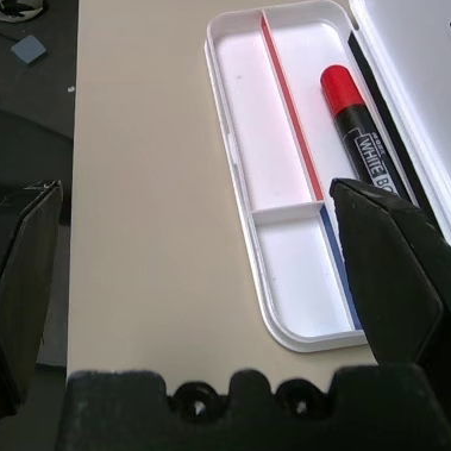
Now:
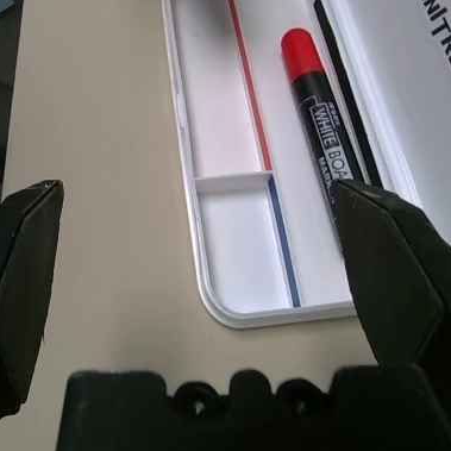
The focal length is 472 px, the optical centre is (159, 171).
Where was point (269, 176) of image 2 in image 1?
[321, 206]
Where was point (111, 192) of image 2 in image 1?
[172, 227]
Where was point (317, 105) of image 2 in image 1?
[361, 136]
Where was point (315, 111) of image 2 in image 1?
[360, 142]
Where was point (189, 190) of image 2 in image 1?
[246, 223]
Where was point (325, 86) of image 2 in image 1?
[367, 118]
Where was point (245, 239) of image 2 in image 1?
[303, 267]
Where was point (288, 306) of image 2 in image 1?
[350, 329]
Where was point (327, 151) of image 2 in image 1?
[375, 179]
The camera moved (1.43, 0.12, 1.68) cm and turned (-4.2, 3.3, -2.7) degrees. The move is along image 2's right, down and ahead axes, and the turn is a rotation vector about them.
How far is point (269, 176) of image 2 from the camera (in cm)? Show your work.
Same point in image 1: (321, 206)
Lens distortion: small
Corrected for the turn = (321, 206) rotated by (4.2, -3.3, 2.7) degrees = (290, 178)
Disparity in x = 290 - 269 = 21 px
Pixels from centre = 290 - 159 = 131 px
Depth = (focal length * move right - pixels from centre * move ahead) / disparity = (472 * 1.43 - 131 * 1.68) / 21 = (674.96 - 220.08) / 21 = 454.88 / 21 = 21.7 cm
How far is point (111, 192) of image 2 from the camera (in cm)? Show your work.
Same point in image 1: (172, 227)
Lens distortion: small
Corrected for the turn = (172, 227) rotated by (4.2, -3.3, 2.7) degrees = (143, 192)
Disparity in x = 143 - 111 = 32 px
Pixels from centre = 143 - 159 = -16 px
Depth = (focal length * move right - pixels from centre * move ahead) / disparity = (472 * 1.43 - (-16) * 1.68) / 32 = (674.96 - (-26.88)) / 32 = 701.84 / 32 = 21.9 cm
